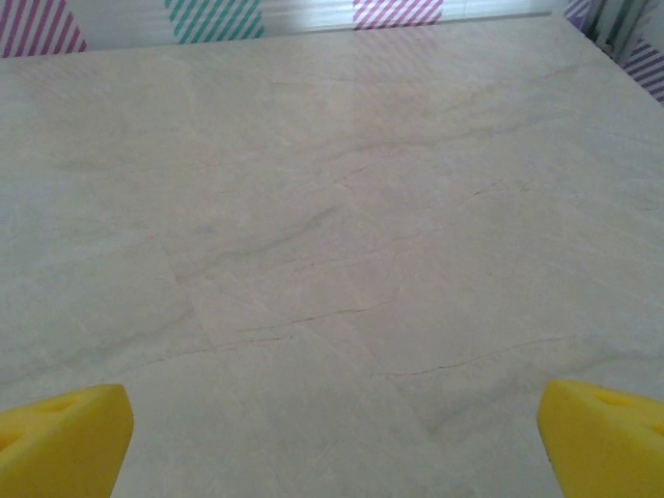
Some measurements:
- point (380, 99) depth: 31 centimeters.
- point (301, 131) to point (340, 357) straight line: 17 centimeters.
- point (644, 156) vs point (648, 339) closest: Point (648, 339).
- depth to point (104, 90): 34 centimeters.
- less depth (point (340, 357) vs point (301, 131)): Point (340, 357).
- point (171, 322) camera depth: 19 centimeters.
